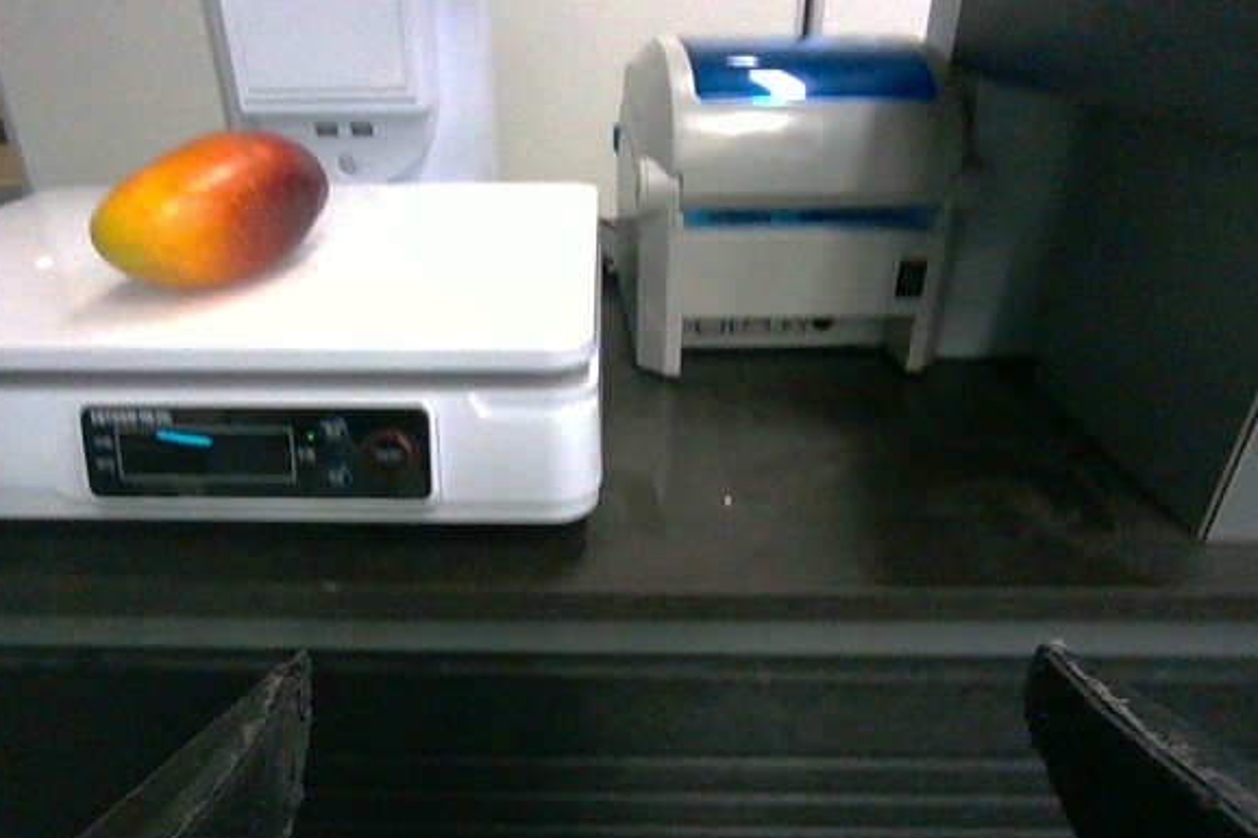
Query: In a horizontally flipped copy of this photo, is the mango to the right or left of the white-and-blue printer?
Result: Right
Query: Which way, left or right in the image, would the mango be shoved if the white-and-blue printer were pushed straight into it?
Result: Left
